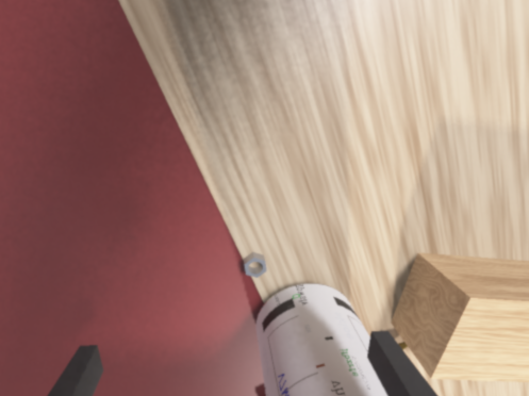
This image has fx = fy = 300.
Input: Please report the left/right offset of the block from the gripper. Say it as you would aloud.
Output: Right twelve centimetres
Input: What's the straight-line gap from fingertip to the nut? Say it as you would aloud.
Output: Seven centimetres
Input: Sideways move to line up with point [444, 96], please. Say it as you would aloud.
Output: Right eleven centimetres
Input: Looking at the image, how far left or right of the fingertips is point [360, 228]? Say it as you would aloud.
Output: Right eight centimetres
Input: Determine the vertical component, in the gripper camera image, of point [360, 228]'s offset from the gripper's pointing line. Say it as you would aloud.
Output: Up two centimetres
